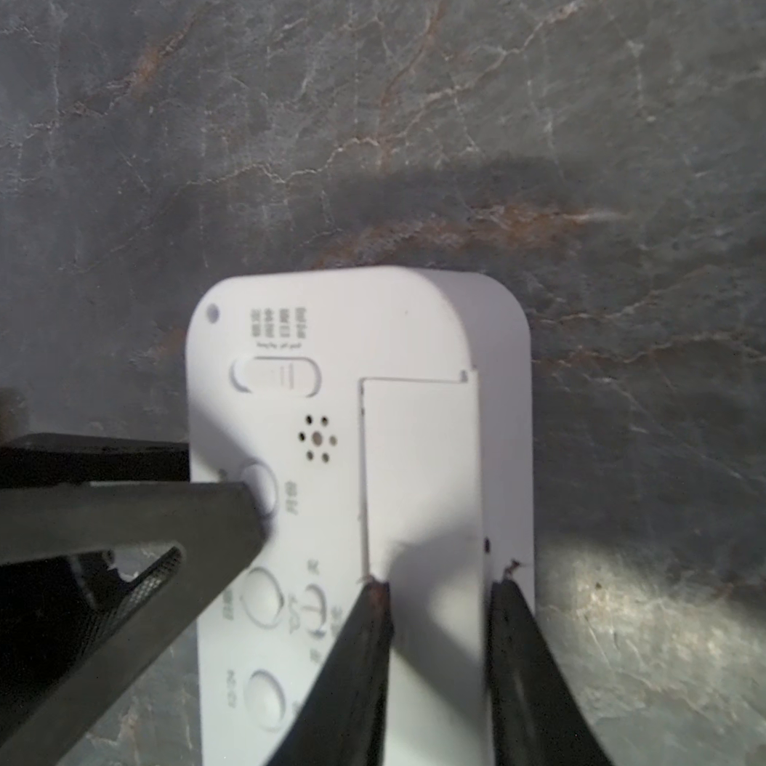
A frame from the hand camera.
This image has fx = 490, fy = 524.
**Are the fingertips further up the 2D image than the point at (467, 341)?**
no

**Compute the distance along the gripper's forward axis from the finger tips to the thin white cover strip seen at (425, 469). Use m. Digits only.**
0.008

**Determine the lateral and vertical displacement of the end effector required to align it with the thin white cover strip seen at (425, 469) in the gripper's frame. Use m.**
left: 0.002 / up: 0.027

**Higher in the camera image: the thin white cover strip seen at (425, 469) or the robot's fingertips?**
the thin white cover strip seen at (425, 469)

